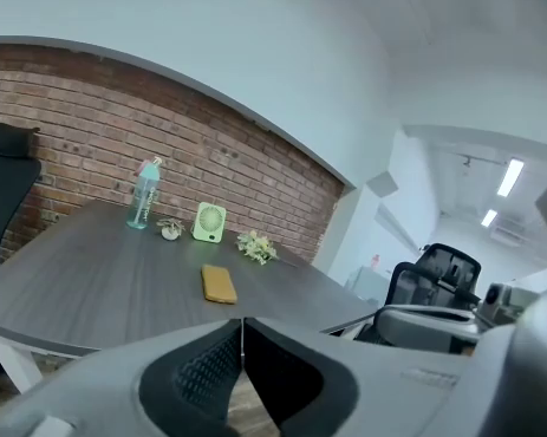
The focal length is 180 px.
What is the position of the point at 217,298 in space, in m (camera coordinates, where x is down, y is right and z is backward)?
(0.179, -0.121, -0.361)

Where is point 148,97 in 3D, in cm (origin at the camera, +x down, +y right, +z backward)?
(-60.5, -57.6, -64.4)

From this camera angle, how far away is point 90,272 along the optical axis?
0.236 m

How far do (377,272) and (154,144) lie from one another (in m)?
2.465

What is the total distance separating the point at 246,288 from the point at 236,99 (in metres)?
0.848

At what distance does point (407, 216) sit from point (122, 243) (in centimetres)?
332.4

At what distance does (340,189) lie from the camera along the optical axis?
1.619 m

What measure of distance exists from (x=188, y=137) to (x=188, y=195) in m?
0.308

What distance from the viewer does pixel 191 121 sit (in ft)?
2.628

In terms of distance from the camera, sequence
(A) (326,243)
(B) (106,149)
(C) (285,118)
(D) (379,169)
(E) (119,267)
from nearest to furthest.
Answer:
(E) (119,267)
(B) (106,149)
(C) (285,118)
(D) (379,169)
(A) (326,243)

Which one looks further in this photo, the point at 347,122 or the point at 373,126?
the point at 373,126

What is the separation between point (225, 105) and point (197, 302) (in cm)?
97.8

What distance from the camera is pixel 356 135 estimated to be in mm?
1345

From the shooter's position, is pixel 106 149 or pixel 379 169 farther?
pixel 379 169

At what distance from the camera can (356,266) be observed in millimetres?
2125

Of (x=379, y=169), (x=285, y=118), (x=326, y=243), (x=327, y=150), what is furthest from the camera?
(x=326, y=243)

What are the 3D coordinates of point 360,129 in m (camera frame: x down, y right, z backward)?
(-0.733, 0.732, -1.362)

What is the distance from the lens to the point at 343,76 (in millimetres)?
1130

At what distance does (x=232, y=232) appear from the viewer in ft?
3.522

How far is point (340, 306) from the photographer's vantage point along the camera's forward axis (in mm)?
623

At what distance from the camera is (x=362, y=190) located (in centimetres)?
148.5

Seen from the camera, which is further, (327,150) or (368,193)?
(368,193)

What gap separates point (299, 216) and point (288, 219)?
10.8 cm
